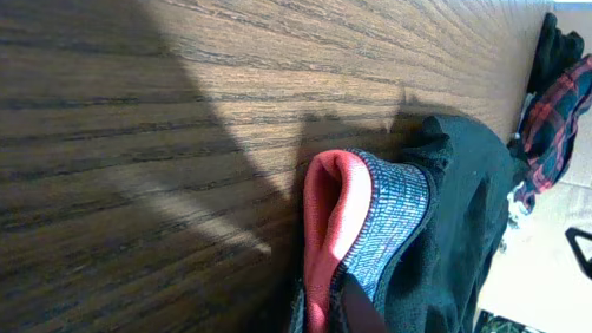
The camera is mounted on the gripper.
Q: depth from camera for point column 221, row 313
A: about 7.8 cm
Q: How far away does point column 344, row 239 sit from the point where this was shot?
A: about 8.5 cm
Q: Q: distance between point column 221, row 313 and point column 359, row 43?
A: about 7.4 cm
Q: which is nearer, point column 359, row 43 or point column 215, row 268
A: point column 215, row 268
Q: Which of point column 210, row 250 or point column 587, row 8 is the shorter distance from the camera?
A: point column 210, row 250
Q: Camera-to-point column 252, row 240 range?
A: about 8.1 cm
